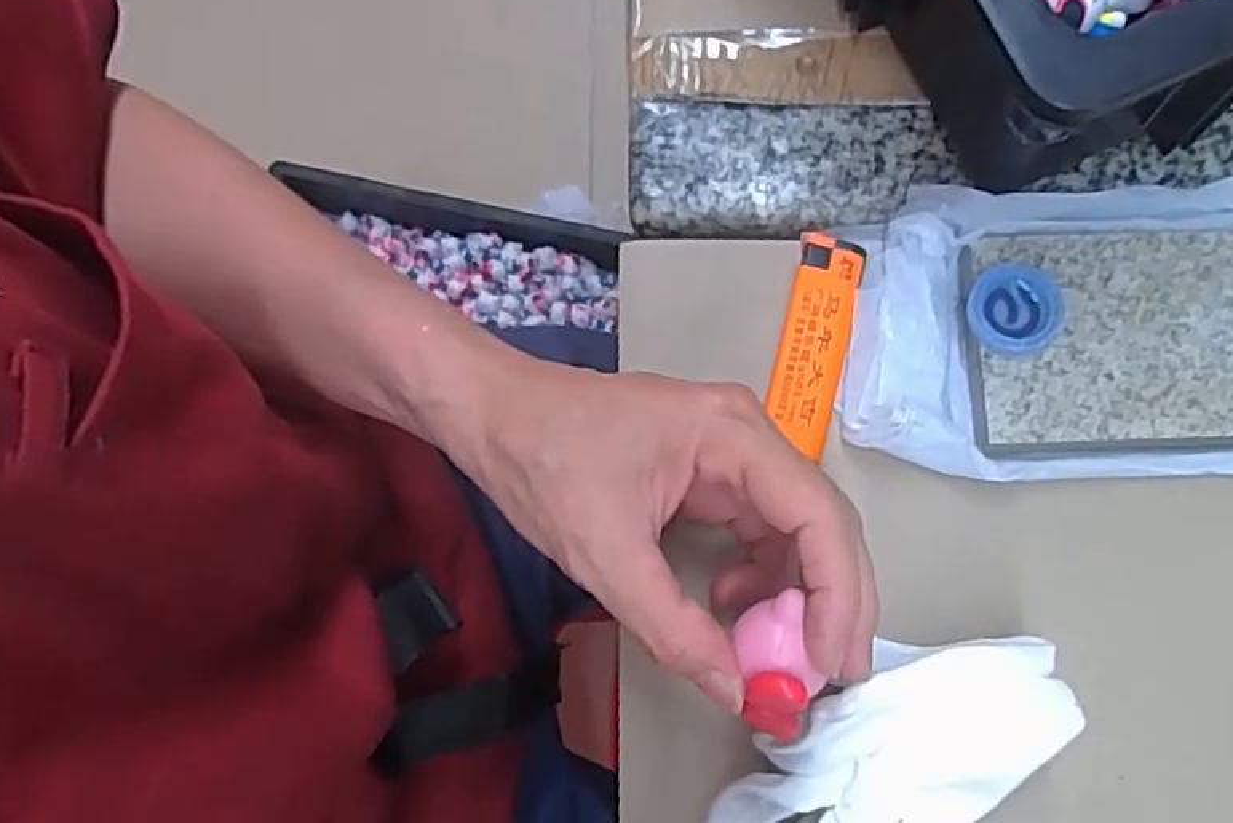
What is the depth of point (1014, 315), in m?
0.305
